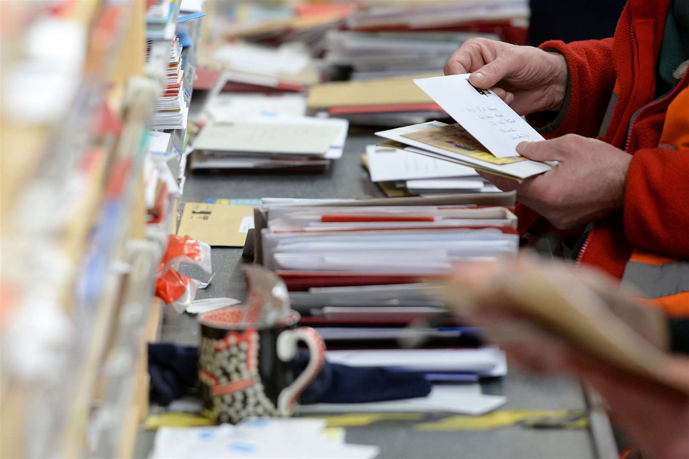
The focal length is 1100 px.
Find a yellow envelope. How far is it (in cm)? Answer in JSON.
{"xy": [367, 93], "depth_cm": 185.0}
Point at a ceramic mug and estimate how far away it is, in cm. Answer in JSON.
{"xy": [253, 364], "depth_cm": 92.7}
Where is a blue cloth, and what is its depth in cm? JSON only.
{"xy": [322, 389], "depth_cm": 96.1}
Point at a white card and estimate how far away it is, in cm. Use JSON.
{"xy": [480, 113], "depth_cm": 126.6}
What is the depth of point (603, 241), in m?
1.180
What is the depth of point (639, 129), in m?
1.208
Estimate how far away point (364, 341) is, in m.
1.029
